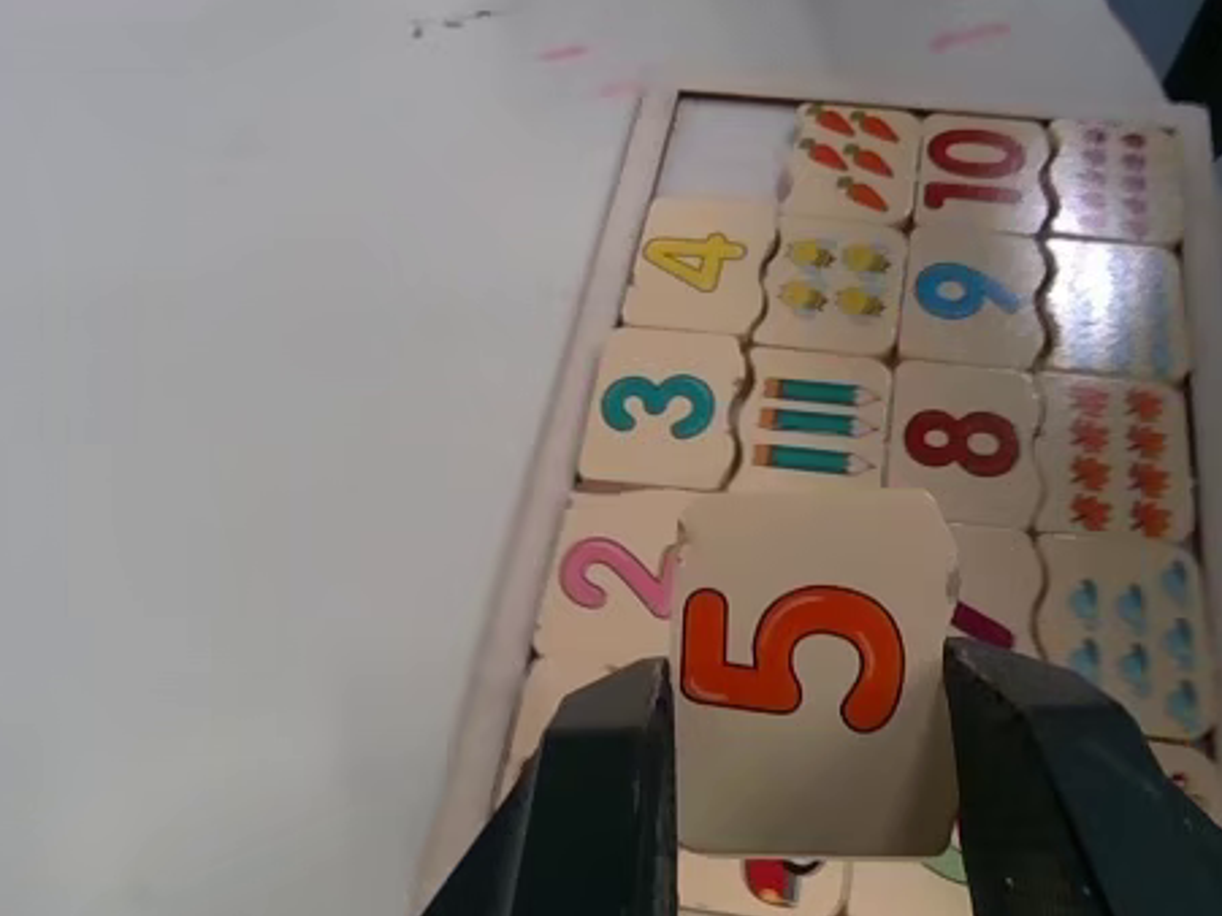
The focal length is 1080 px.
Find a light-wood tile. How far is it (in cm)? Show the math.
Pixel: (814, 673)
Endpoints: (812, 491), (812, 855)
Apparent size = 855 − 491 = 364 px
True size ≈ 3.5 cm
Depth = focal length × true size ÷ apparent size = 1080 × 3.5 ÷ 364 = 10.4 cm
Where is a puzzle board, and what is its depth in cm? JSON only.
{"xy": [629, 280], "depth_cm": 23.7}
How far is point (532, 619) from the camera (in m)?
0.196
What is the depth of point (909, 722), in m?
0.099
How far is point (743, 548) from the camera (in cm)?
10.5
